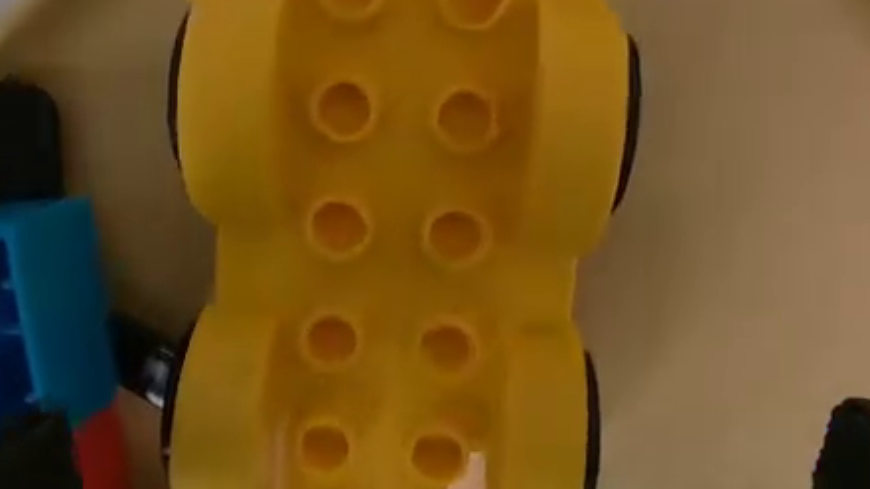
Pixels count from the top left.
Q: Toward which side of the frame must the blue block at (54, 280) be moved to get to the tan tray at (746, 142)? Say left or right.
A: Right
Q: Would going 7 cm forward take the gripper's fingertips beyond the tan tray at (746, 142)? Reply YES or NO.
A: YES
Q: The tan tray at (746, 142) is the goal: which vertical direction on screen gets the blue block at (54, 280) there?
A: Up
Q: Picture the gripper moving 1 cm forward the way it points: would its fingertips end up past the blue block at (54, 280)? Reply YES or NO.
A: NO
